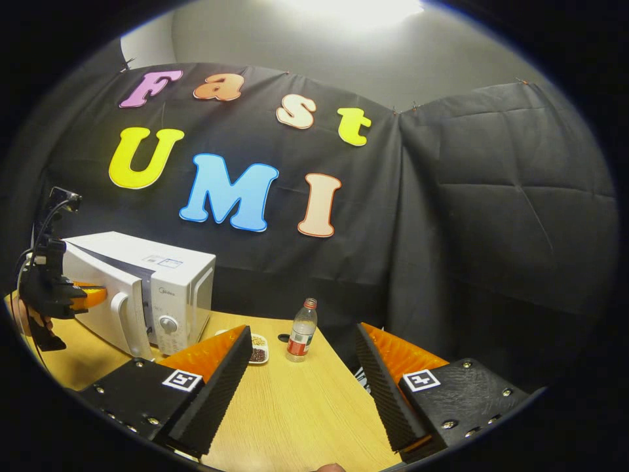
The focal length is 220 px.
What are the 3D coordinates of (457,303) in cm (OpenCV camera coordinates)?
(50.7, 26.2, 57.9)

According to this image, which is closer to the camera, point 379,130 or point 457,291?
point 457,291

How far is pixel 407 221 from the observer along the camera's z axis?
0.79 metres

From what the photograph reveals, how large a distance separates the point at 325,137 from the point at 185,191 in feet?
2.08

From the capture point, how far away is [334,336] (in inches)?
34.79

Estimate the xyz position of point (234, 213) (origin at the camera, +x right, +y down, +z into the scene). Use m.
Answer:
(-0.298, -0.098, 0.743)

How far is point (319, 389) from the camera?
0.37 metres

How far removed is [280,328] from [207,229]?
0.49 meters

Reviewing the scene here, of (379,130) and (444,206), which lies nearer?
(444,206)

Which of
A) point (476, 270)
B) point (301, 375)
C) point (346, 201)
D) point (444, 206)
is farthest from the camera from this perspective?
point (346, 201)

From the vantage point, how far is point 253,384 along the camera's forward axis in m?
0.34

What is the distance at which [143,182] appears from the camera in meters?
0.59

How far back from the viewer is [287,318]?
83.0 centimetres

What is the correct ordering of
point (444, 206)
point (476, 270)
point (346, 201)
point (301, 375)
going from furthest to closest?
point (346, 201) > point (444, 206) > point (476, 270) > point (301, 375)

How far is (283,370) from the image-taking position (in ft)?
1.39

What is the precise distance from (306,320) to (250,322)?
0.30 m

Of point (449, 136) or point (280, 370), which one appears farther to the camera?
point (449, 136)

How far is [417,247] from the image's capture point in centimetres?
74.5

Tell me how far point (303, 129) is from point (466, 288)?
0.95 meters

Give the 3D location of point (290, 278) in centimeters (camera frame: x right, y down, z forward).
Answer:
(-9.5, 19.3, 82.1)

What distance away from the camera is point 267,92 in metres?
0.73

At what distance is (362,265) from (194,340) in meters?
0.72

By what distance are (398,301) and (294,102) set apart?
106.6 centimetres
